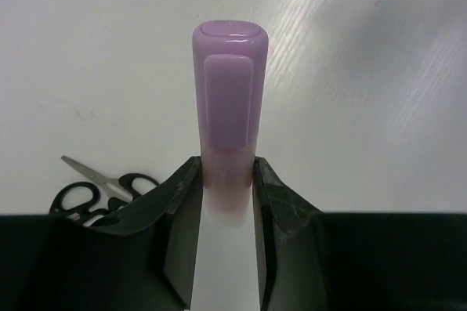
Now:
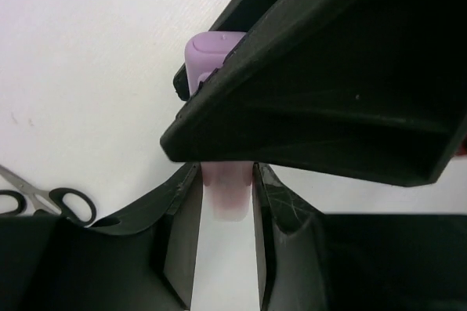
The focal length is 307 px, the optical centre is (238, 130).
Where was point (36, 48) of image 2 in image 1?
[88, 41]
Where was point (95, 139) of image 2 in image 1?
[154, 120]
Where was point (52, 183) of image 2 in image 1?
[120, 170]
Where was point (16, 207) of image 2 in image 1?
[91, 197]
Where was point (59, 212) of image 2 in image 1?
[130, 198]
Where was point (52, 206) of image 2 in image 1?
[123, 193]
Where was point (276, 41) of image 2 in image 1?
moved
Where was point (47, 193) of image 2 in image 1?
[116, 180]
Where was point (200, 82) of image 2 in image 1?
moved
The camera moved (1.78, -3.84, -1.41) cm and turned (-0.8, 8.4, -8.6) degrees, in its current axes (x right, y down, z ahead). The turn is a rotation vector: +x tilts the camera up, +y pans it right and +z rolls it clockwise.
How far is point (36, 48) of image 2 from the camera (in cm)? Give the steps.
Match in image 1: (88, 41)
Lens distortion: small
With the camera's turn undone = (88, 41) rotated by (0.8, -8.4, 8.6) degrees = (44, 1)
Shift in y = 1 - 48 = -47 px
Pixels from centre = 1 - 130 = -129 px
Depth = (focal length * move down - pixels from centre * move ahead) / shift = (307 * (-3.84) - (-129) * (-1.41)) / (-47) = (-1178.88 - 181.89) / (-47) = -1360.77 / (-47) = 29.0 cm
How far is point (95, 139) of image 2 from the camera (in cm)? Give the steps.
Match in image 1: (154, 120)
Lens distortion: small
With the camera's turn undone = (154, 120) rotated by (0.8, -8.4, 8.6) degrees = (106, 98)
Shift in y = 98 - 139 = -41 px
Pixels from centre = 98 - 130 = -32 px
Depth = (focal length * move down - pixels from centre * move ahead) / shift = (307 * (-3.84) - (-32) * (-1.41)) / (-41) = (-1178.88 - 45.12) / (-41) = -1224 / (-41) = 29.9 cm
